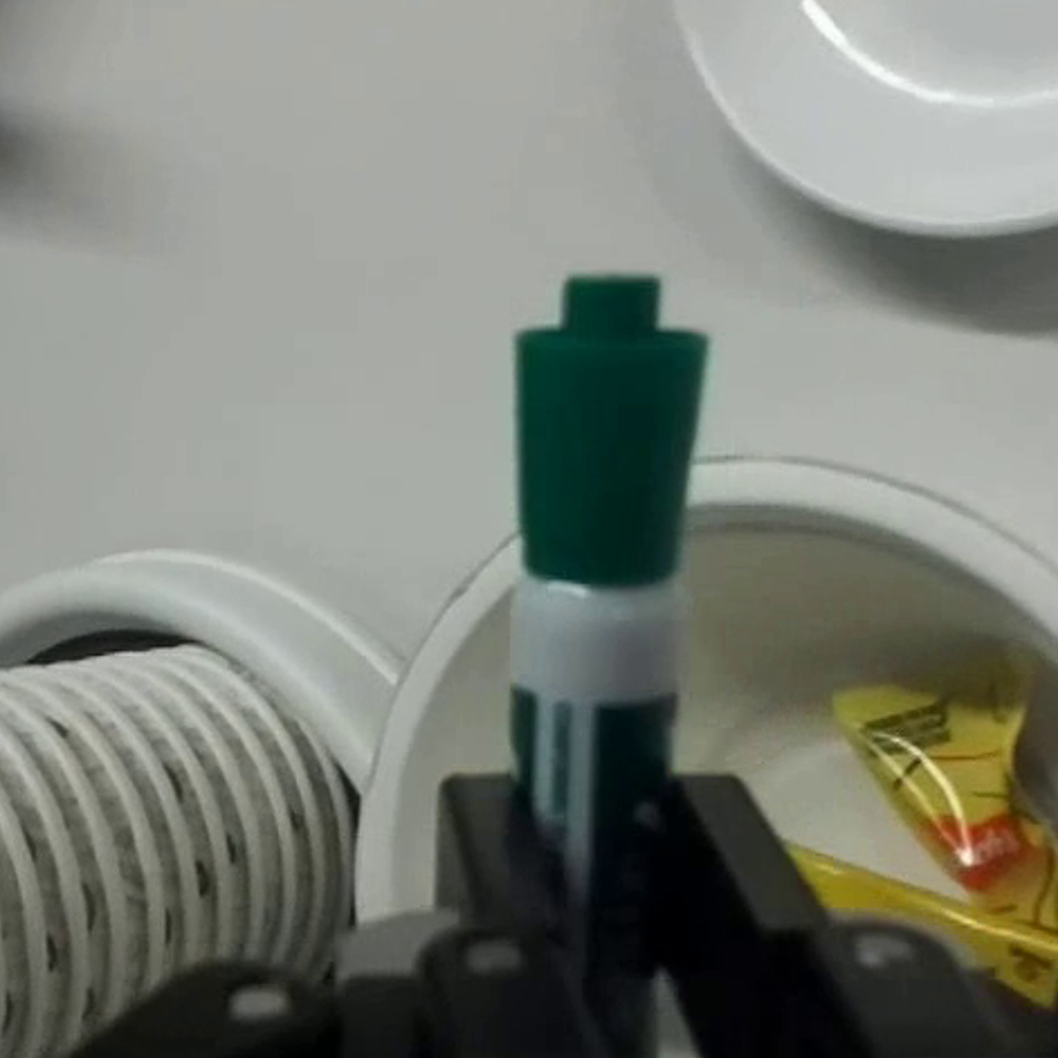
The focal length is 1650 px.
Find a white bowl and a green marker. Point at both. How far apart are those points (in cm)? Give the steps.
White bowl: pixel (859, 580), depth ~ 26.7 cm
Green marker: pixel (609, 374), depth ~ 14.8 cm
Difference across the image ~ 6.3 cm
Depth difference = 26.7 - 14.8 = 11.9 cm
Total distance = sqrt(difference across the image**2 + depth difference**2) = sqrt(6.3**2 + 11.9**2) = 13.5 cm
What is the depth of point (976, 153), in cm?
26.7
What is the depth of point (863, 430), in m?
0.297
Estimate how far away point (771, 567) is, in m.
0.272
